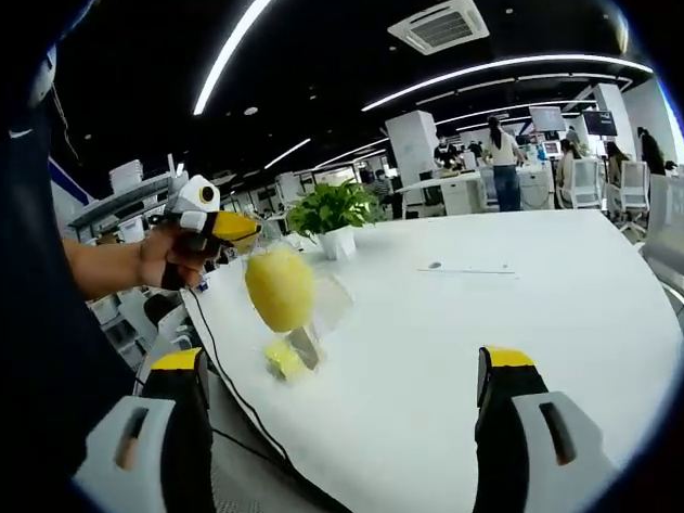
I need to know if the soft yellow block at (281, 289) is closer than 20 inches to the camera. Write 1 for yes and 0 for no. 1
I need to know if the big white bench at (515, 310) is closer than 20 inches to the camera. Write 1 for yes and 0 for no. 1
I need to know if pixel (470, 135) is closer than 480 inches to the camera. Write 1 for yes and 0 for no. 1
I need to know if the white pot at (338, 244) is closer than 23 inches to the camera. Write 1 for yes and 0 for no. 0
